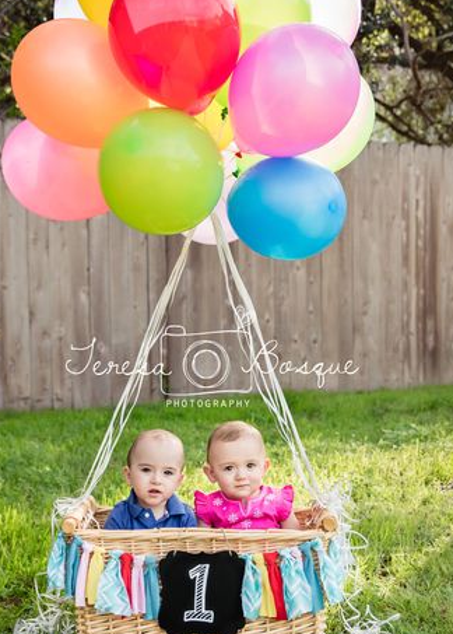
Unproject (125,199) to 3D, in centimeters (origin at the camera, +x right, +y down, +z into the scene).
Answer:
(-25, -29, 212)

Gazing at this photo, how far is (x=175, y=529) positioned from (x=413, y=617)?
2.76 ft

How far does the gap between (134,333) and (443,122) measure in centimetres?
482

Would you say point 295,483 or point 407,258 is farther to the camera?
point 407,258

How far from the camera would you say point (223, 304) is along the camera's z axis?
572 centimetres

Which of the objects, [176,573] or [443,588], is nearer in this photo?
[176,573]

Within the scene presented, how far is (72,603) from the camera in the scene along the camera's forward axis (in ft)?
8.17

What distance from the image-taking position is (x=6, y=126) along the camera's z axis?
5165mm

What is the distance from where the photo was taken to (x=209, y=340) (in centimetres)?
576

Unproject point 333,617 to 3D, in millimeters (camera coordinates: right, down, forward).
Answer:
(322, 908, 2624)

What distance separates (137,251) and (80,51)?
331 centimetres

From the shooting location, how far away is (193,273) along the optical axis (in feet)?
18.6

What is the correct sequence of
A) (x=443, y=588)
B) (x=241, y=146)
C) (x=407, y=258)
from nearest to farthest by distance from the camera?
(x=241, y=146) → (x=443, y=588) → (x=407, y=258)

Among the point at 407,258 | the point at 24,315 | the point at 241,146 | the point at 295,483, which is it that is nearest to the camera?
the point at 241,146

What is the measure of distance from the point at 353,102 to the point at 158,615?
1421mm

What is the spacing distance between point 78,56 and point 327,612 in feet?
5.84

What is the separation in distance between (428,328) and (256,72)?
4.63 meters

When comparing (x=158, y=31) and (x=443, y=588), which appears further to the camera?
(x=443, y=588)

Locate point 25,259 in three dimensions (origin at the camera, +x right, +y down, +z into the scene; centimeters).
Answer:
(-123, -35, 517)

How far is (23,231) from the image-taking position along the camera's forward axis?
16.9ft

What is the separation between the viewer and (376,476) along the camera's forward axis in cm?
389

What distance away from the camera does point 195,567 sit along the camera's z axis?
86.7 inches

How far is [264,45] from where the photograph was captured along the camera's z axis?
7.01 ft
